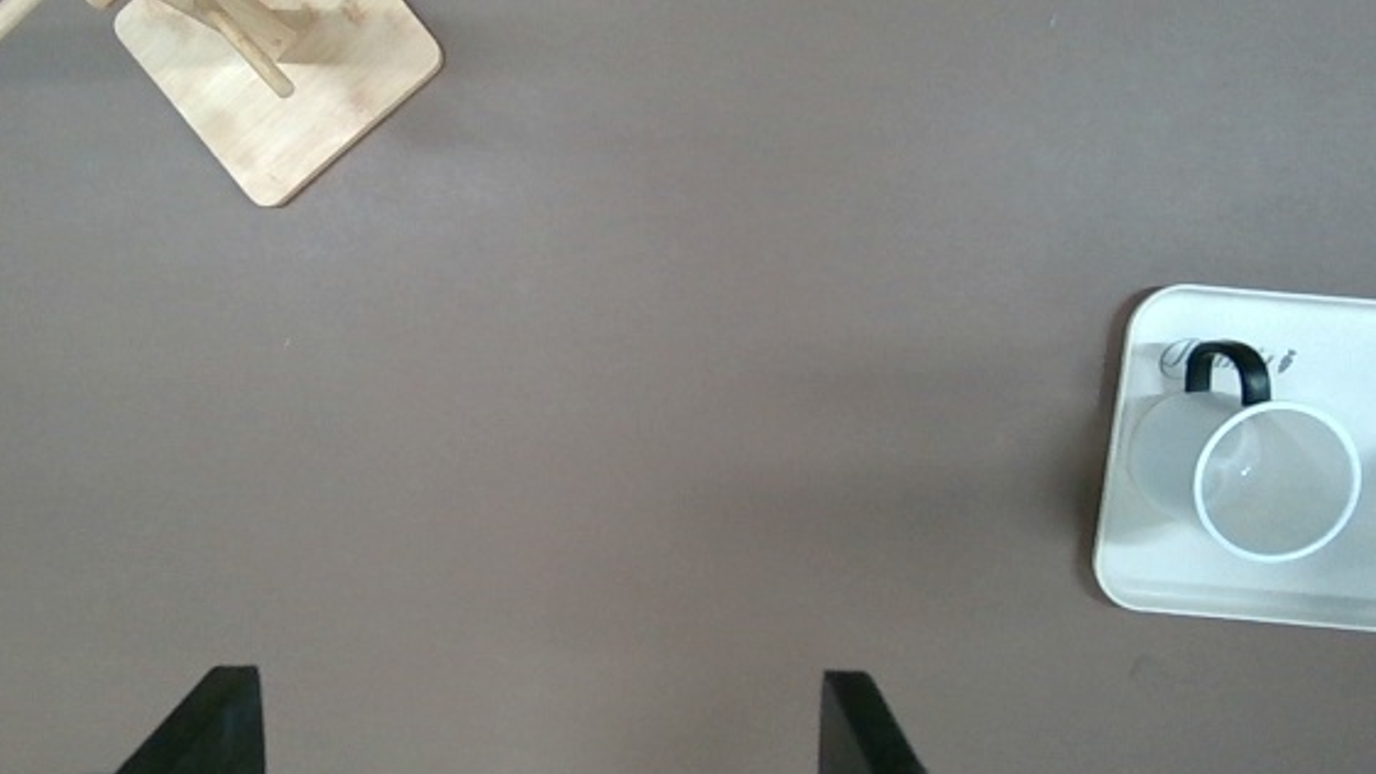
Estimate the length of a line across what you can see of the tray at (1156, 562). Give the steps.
True size: about 22.2 cm
Edges: (1231, 618), (1260, 291)
Apparent size = sqrt((1260 - 1231)^2 + (618 - 291)^2) = 328 px
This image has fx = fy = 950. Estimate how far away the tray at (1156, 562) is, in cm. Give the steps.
Distance = focal length * true size / apparent size = 950 * 22.2 / 328 = 64.3 cm
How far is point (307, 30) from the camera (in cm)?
61.8
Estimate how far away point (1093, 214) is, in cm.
62.2
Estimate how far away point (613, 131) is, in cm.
62.8
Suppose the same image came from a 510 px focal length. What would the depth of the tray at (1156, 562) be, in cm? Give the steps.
Distance = focal length * true size / apparent size = 510 * 22.2 / 328 = 34.5 cm
